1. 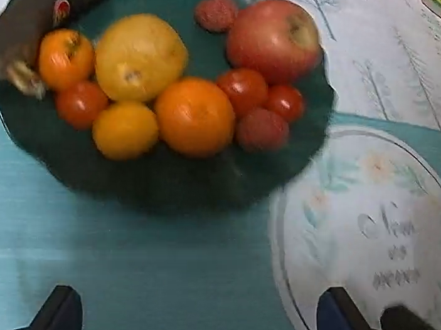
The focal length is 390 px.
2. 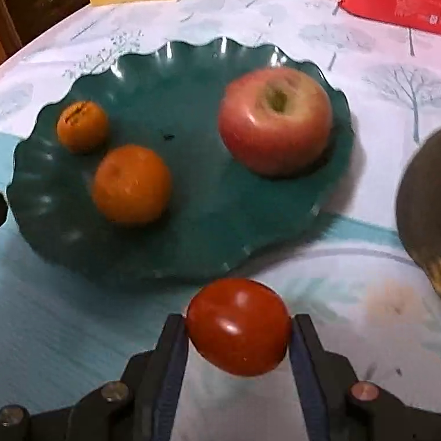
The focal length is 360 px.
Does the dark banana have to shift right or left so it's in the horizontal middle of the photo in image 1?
Right.

